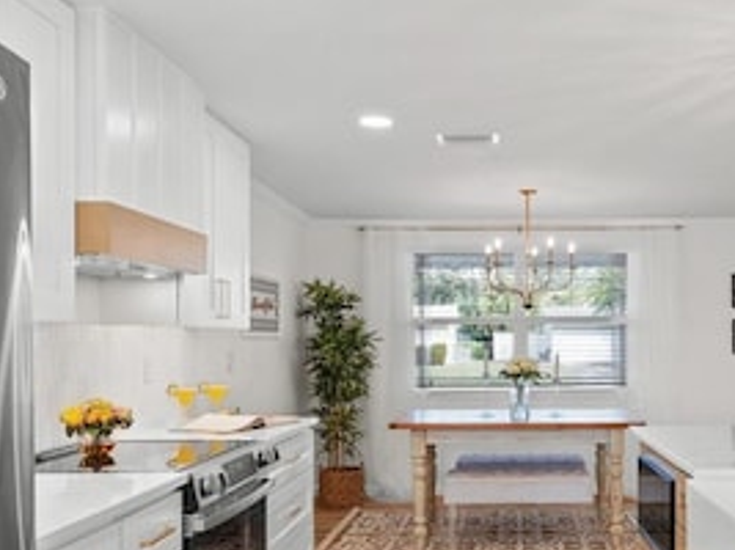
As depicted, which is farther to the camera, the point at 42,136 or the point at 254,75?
the point at 254,75

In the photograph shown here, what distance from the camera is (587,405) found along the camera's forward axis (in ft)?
21.3

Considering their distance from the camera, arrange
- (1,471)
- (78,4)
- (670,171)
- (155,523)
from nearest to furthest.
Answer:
(1,471), (155,523), (78,4), (670,171)

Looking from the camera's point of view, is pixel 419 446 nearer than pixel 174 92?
No

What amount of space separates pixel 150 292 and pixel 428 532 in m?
2.67

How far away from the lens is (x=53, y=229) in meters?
2.54

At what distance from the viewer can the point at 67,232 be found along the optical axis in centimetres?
260

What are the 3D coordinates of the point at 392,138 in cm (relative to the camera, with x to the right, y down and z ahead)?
(16, -68, 415)

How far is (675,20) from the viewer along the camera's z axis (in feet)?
8.29

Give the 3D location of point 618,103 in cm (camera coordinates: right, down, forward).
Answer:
(111, -75, 342)

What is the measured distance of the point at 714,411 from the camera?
6.26 metres

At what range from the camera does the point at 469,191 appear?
214 inches

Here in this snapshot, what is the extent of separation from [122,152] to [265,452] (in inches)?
48.5

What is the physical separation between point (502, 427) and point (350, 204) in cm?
226

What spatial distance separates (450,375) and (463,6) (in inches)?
182

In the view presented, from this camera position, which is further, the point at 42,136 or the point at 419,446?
the point at 419,446

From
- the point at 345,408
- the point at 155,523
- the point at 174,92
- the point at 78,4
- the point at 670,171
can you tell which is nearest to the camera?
the point at 155,523

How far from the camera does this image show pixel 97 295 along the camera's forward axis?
3431 mm

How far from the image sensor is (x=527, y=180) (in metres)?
5.00

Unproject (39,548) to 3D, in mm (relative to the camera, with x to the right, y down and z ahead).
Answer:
(-620, 542, 1661)

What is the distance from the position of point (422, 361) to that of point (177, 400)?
10.8 ft

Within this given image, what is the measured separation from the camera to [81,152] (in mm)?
2733

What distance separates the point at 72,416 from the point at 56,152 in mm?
788
